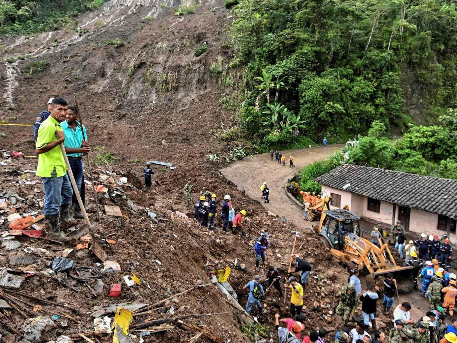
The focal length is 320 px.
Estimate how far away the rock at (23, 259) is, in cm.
434.0
